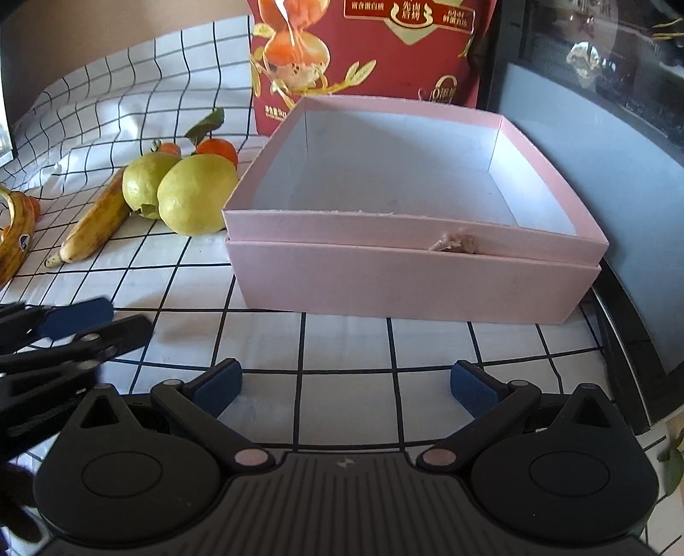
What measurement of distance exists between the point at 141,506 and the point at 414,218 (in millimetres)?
122

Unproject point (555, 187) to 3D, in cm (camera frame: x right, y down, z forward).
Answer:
(14.1, -6.6, 17.3)

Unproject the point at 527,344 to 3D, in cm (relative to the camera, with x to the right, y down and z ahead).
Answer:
(10.4, 3.4, 16.0)

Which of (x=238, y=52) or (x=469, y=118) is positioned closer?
(x=469, y=118)

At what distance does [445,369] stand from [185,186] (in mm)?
195

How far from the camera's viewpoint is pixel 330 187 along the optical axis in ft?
0.840

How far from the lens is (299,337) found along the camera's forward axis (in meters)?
0.165

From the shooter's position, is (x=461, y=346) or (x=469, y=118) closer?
(x=461, y=346)

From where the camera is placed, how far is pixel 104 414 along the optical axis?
0.059 m

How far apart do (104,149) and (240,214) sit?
368 millimetres

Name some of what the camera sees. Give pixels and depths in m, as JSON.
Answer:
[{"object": "pears", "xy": [197, 195], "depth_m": 0.189}, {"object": "empty pink box", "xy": [411, 274], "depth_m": 0.146}, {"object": "grey panel", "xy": [599, 150], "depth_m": 0.149}]

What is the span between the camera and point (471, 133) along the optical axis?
26.8 centimetres

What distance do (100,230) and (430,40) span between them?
1.107ft

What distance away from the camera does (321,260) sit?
0.442 feet

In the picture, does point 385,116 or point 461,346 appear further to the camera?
point 385,116

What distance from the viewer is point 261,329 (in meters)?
0.168

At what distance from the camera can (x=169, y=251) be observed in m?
0.213

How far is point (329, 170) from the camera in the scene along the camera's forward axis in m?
0.278
